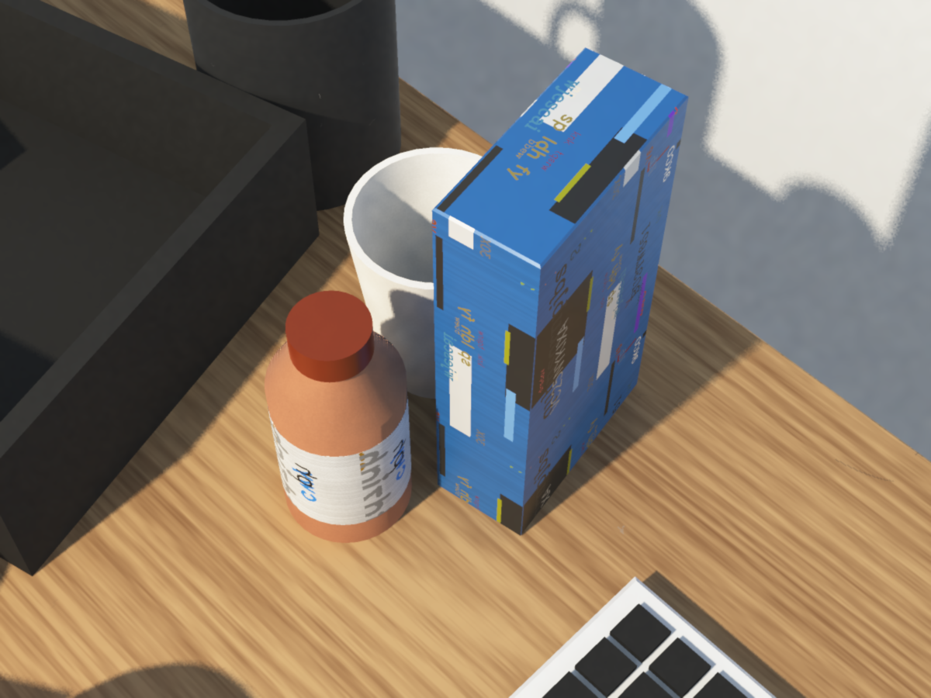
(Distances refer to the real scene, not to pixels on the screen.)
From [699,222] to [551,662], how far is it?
22.20 inches

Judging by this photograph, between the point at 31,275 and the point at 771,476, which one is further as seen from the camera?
the point at 31,275

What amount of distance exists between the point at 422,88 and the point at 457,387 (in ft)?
2.373

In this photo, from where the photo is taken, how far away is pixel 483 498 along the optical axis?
1.890ft

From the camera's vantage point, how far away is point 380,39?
0.622 metres

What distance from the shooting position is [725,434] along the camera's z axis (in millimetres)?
608

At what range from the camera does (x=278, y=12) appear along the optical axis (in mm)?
690

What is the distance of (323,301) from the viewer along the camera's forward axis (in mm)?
509

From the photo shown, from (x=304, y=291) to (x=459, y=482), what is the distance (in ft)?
0.415

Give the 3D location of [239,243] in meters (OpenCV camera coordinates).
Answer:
(-0.093, -0.043, 0.603)

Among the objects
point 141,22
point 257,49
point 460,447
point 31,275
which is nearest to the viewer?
point 460,447

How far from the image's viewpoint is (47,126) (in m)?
0.704

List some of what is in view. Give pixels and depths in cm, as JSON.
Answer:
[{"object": "box", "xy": [549, 283], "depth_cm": 45.5}]

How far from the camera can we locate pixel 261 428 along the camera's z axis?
0.609 m

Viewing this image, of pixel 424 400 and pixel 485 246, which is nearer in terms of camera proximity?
pixel 485 246

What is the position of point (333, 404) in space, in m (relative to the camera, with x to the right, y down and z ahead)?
(-0.046, 0.019, 0.510)

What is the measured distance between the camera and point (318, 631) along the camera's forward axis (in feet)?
1.826

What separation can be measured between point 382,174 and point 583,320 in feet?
0.381
